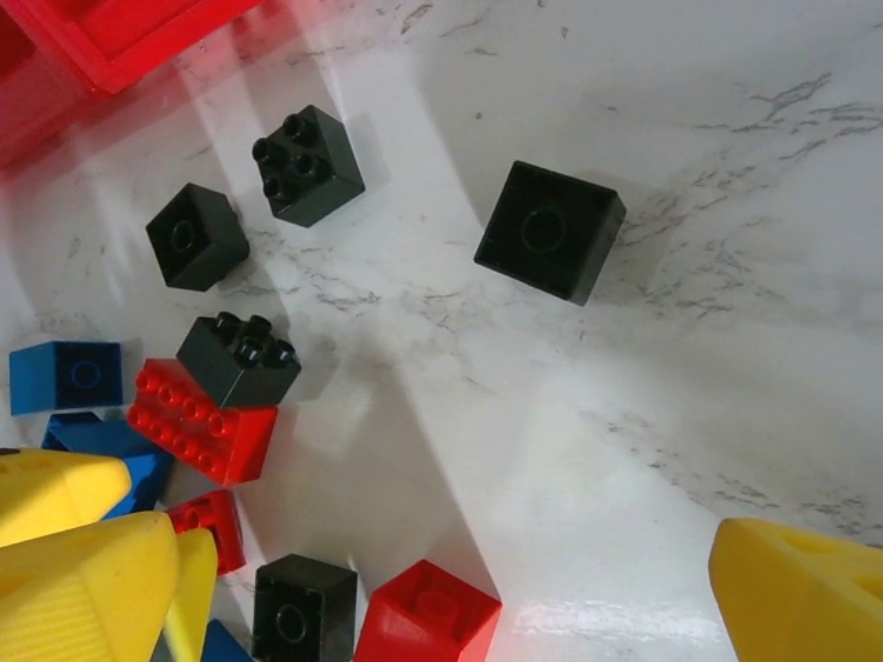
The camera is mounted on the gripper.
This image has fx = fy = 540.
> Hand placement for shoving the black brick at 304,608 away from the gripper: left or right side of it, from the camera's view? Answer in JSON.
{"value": "right"}
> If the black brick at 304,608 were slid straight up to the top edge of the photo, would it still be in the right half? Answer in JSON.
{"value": "no"}
